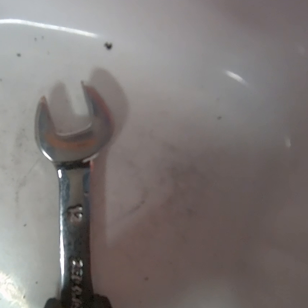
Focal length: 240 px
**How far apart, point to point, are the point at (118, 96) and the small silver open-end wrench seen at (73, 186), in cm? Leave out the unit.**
3.4

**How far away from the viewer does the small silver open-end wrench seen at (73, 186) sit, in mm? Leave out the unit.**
82

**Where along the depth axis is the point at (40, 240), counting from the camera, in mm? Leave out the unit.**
86

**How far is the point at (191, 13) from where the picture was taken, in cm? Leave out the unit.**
8.9

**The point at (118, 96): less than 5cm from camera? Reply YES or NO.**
NO

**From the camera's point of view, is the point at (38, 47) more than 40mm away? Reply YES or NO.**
YES

